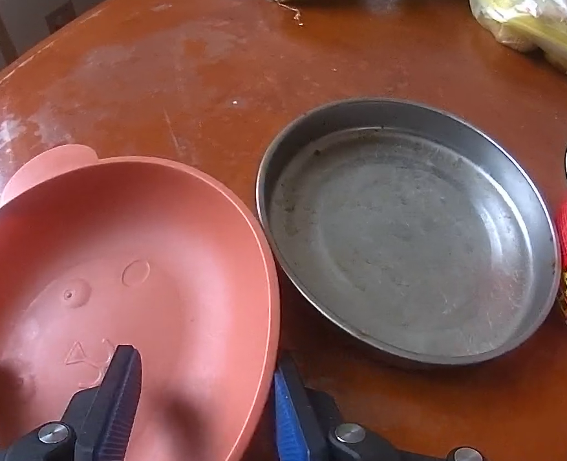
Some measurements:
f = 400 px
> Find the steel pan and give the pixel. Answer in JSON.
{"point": [408, 231]}
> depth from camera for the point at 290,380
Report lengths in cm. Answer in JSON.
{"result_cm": 10.0}
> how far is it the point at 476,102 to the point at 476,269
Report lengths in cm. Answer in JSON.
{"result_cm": 14.2}
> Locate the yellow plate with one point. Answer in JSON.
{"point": null}
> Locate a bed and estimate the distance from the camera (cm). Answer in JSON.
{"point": null, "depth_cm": null}
